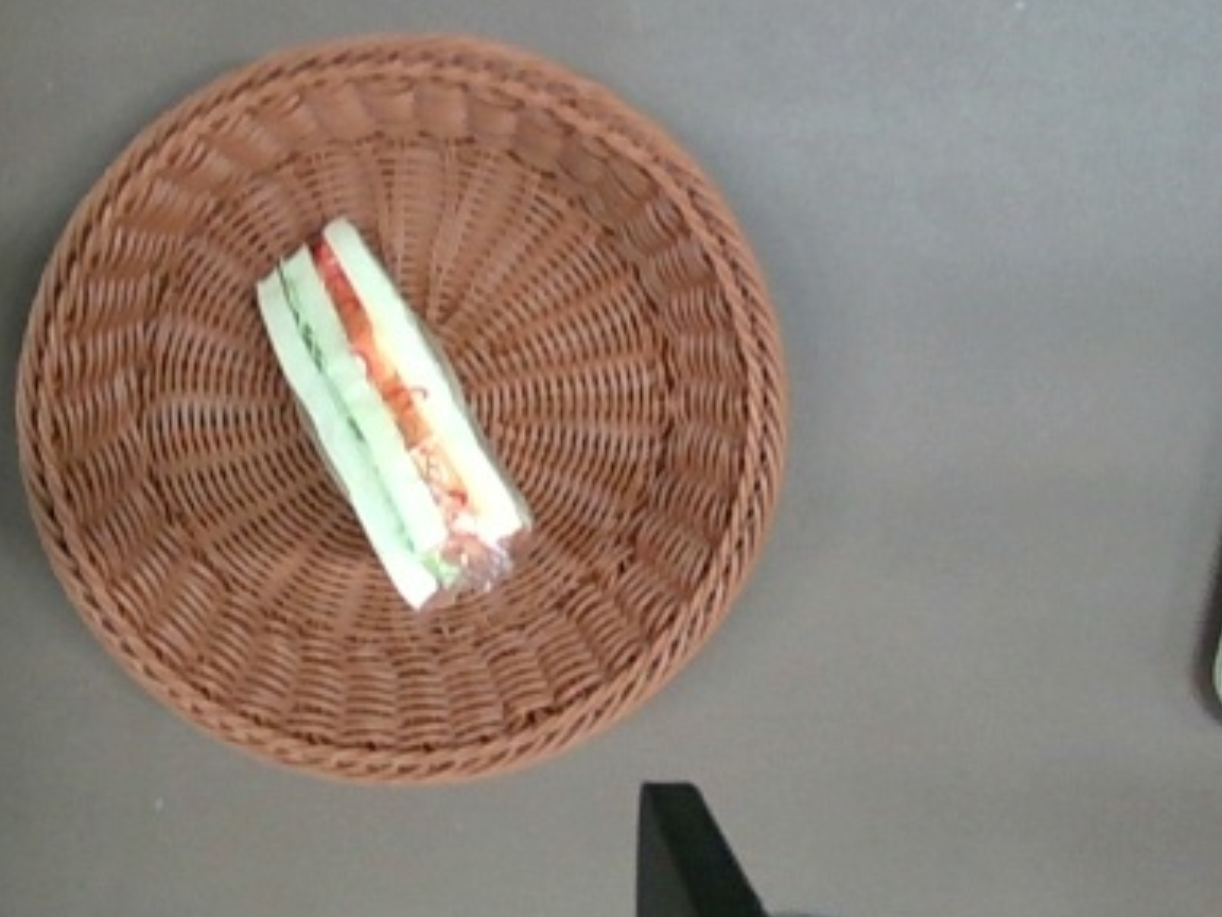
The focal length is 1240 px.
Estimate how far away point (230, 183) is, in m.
0.487
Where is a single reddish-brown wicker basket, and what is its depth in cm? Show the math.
Position in the image: (195, 542)
Opposite edges: (17, 410), (784, 410)
Size in the image = 784 - 17 = 767 px
True size ~ 29.1 cm
Distance from the camera = focal length * true size / size in the image = 1240 * 29.1 / 767 = 47.0 cm
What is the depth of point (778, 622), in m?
0.541
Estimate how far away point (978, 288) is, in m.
0.528
